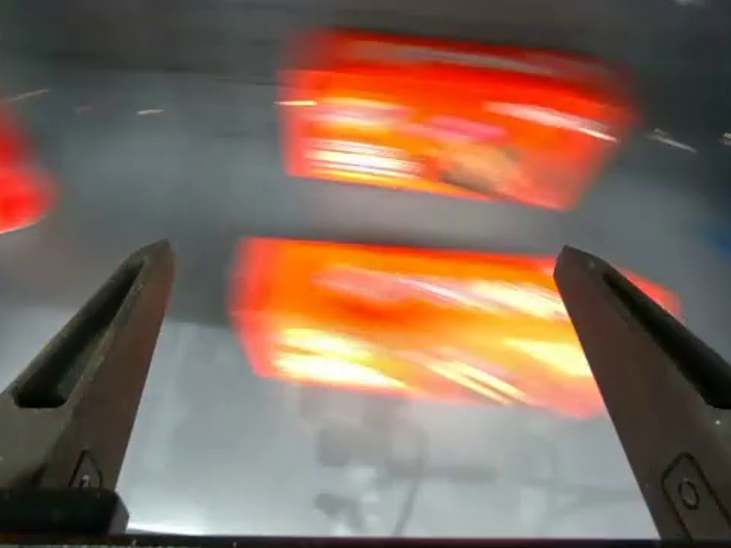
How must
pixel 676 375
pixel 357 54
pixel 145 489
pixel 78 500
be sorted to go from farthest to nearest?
pixel 357 54
pixel 145 489
pixel 676 375
pixel 78 500

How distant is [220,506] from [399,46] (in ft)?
1.053

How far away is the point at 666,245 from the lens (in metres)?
0.397

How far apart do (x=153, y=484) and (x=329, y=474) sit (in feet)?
0.340

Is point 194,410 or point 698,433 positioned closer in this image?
point 698,433

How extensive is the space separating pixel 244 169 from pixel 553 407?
290 mm

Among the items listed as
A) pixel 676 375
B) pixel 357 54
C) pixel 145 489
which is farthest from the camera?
pixel 357 54

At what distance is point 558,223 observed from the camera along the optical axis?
1.322 feet

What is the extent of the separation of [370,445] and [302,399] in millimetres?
51

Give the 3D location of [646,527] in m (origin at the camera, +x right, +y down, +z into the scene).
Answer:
(0.158, 0.144, 0.291)

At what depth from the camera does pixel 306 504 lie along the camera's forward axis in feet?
0.932

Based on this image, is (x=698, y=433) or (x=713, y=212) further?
(x=713, y=212)

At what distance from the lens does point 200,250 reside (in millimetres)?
369

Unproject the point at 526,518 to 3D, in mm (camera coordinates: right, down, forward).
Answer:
(91, 139, 288)

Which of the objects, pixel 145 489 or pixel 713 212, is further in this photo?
pixel 713 212

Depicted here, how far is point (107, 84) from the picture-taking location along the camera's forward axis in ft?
1.306

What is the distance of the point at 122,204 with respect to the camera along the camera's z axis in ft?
1.262

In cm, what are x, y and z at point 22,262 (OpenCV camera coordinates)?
(-25.7, -0.9, 35.3)

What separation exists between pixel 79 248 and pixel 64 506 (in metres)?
0.357

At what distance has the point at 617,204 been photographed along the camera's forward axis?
414 mm

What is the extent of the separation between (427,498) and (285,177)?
0.260 m

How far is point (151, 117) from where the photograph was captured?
16.11 inches

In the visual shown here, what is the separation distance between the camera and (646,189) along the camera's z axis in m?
0.414
